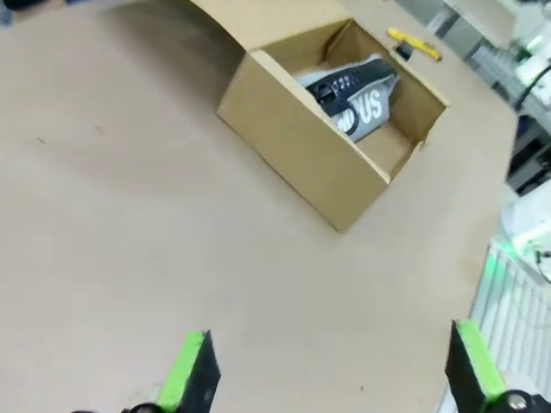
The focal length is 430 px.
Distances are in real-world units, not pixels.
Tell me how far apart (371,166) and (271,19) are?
199 mm

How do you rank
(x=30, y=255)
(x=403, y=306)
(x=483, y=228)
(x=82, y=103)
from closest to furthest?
1. (x=30, y=255)
2. (x=82, y=103)
3. (x=403, y=306)
4. (x=483, y=228)

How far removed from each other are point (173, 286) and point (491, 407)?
0.894 ft

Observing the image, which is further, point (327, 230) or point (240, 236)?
point (327, 230)

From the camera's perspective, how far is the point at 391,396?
35.4 cm

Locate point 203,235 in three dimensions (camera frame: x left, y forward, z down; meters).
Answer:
(0.061, 0.363, 0.025)

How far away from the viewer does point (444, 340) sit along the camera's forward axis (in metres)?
0.419

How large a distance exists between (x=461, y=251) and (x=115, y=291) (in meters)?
0.412

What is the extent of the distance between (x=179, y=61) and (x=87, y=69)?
11.1cm

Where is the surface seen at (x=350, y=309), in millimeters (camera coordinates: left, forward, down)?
(-70, 389, 96)

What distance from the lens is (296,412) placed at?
312mm

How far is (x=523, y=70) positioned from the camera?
1.593 m

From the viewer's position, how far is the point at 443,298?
450mm

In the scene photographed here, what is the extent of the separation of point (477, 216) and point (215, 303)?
0.420 m

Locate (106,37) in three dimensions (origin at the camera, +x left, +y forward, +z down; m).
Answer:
(0.193, 0.437, -0.190)

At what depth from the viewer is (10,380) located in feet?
0.762

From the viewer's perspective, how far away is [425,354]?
0.397 meters

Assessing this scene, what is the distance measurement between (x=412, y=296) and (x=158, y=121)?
1.037 ft

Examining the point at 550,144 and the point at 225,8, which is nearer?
the point at 225,8

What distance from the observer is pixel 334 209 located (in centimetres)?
42.3

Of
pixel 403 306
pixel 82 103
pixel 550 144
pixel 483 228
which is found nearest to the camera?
pixel 82 103

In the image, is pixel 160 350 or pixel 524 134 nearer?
pixel 160 350

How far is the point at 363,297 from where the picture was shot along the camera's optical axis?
1.324 ft
